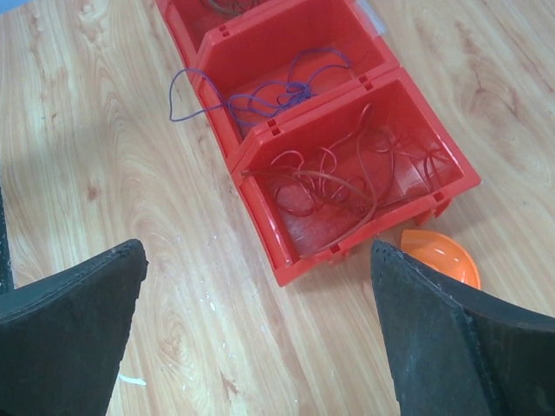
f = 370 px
Prompt: Find the depth of point <467, 119>. Tell me briefly.
Response: Approximately 38.1 centimeters.

Prompt: Find the depth of point <73, 133>. Tell me briefly.
Response: Approximately 45.6 centimeters.

Prompt: Find the depth of point <210, 112>. Tell me briefly.
Response: Approximately 38.8 centimeters.

Prompt: Find the depth of point <403, 387>. Tell me briefly.
Response: Approximately 11.1 centimeters.

Prompt: Find the depth of point <203, 42>. Tell me briefly.
Response: Approximately 36.9 centimeters.

Prompt: Find the depth of point <111, 273>. Tell me briefly.
Response: Approximately 11.8 centimeters.

Prompt: please estimate depth for point <447, 197>
Tell me briefly.
Response: About 28.5 centimeters from the camera.

Prompt: how far between point <111, 273> and point <447, 197>
Tell me briefly.
Response: The distance is about 24.9 centimeters.

